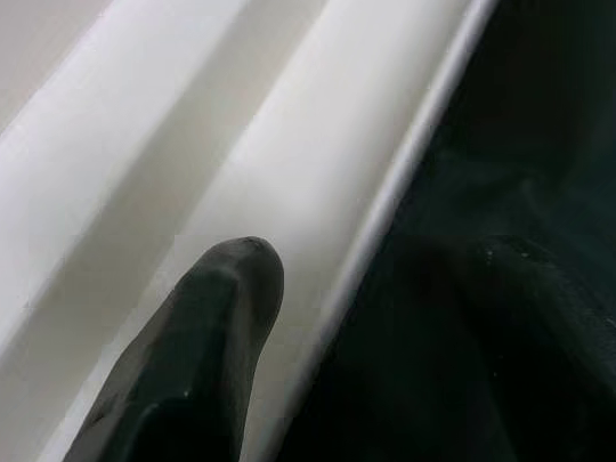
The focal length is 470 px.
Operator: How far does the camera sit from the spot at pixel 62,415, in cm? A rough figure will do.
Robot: approx. 10 cm
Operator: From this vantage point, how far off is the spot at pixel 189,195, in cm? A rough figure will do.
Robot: approx. 13 cm
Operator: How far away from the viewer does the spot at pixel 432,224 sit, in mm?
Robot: approx. 116 mm
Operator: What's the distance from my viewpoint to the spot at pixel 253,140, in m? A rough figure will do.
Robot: approx. 0.14 m
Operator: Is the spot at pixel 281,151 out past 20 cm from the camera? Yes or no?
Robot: no
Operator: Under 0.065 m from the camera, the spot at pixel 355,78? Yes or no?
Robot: no
